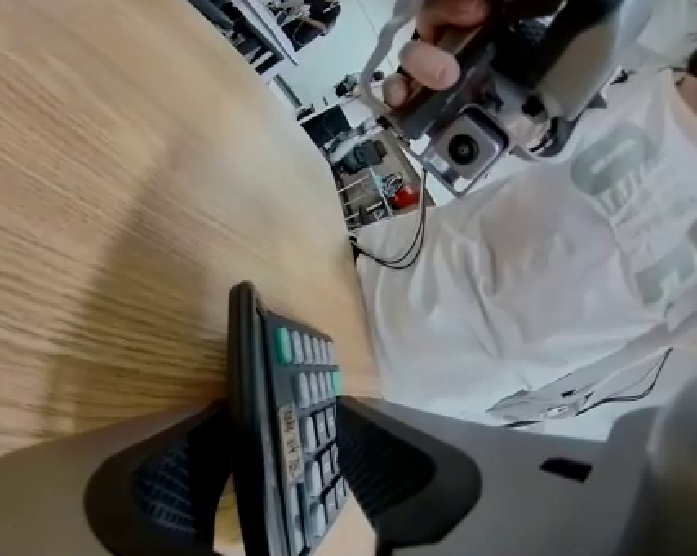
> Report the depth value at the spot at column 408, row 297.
39.0 centimeters.
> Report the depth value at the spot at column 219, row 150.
17.2 centimeters.
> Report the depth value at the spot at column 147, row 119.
10.5 centimeters.
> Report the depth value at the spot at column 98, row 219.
6.8 centimeters.
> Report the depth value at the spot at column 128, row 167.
8.7 centimeters.
